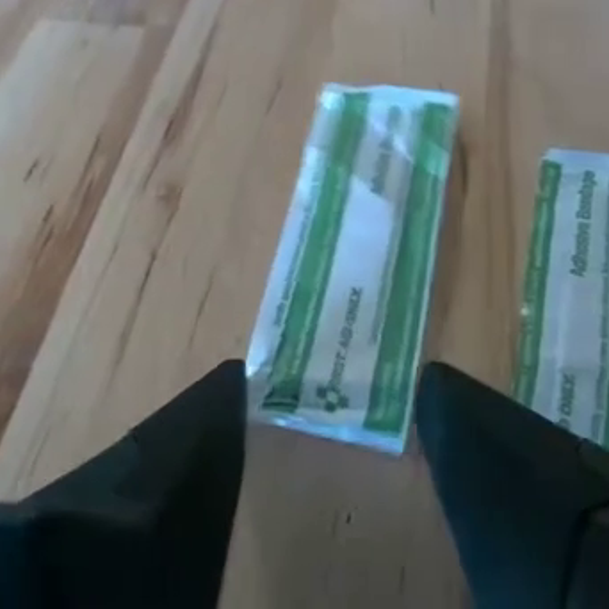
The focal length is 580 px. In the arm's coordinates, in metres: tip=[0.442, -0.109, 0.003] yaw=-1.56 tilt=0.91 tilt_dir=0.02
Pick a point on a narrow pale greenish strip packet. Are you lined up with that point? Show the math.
Narrow pale greenish strip packet: at (342, 317)
Where the gripper would land if lowered vertically: (345, 395)
Offset right in the picture ≈ -0.001 m
Offset up in the picture ≈ 0.007 m
Picture right, in the arm's axes = (cos(yaw), sin(yaw)) = (cos(-1.56), sin(-1.56)) = (0.011, -1.000)
Picture up, in the arm's axes = (-sin(yaw), cos(yaw)) = (1.000, 0.011)
Move = offset right × picture right + offset up × picture up = -0.001 × (0.011, -1.000) + 0.007 × (1.000, 0.011) = (0.007, 0.001) m
Goal = tip + move = (0.442, -0.109) + (0.007, 0.001) = (0.449, -0.108) m
Length of the move = √(0.007² + 0.001²) = 0.007 m
Lined up (within 0.02 m)? 0.007 < 0.02, so yes
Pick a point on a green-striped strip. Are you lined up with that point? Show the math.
Green-striped strip: at (298, 333)
Where the gripper would land if lowered vertically: (345, 395)
Offset right in the picture ≈ -0.008 m
Offset up in the picture ≈ 0.004 m
Picture right, in the arm's axes = (cos(yaw), sin(yaw)) = (cos(-1.56), sin(-1.56)) = (0.011, -1.000)
Picture up, in the arm's axes = (-sin(yaw), cos(yaw)) = (1.000, 0.011)
Move = offset right × picture right + offset up × picture up = -0.008 × (0.011, -1.000) + 0.004 × (1.000, 0.011) = (0.004, 0.008) m
Goal = tip + move = (0.442, -0.109) + (0.004, 0.008) = (0.446, -0.101) m
Length of the move = √(0.004² + 0.008²) = 0.009 m
Lined up (within 0.02 m)? 0.009 < 0.02, so yes
